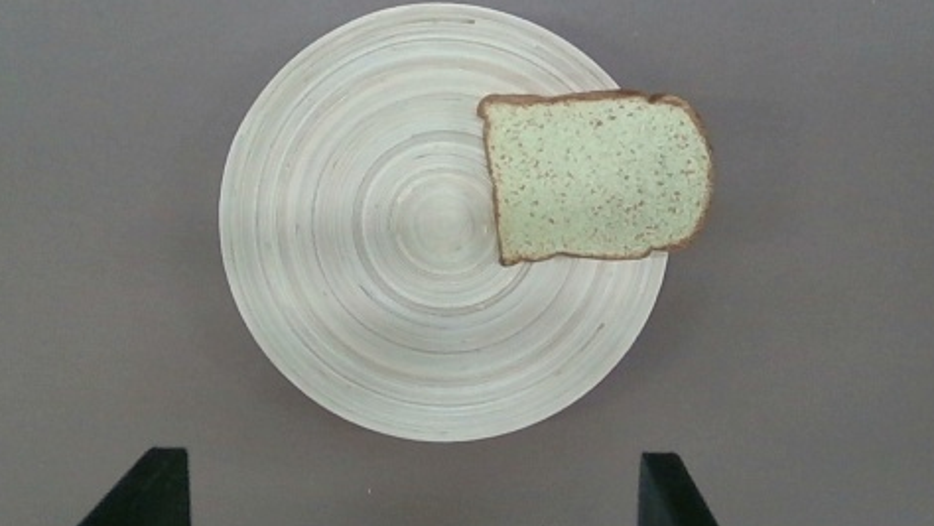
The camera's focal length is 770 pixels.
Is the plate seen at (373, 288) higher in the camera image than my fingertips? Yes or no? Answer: Yes
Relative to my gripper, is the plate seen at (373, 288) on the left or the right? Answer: left
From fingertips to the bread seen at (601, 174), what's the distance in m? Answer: 0.339
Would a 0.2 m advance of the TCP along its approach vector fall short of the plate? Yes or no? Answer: Yes
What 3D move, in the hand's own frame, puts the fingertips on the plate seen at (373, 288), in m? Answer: left 0.055, down 0.048, forward 0.370
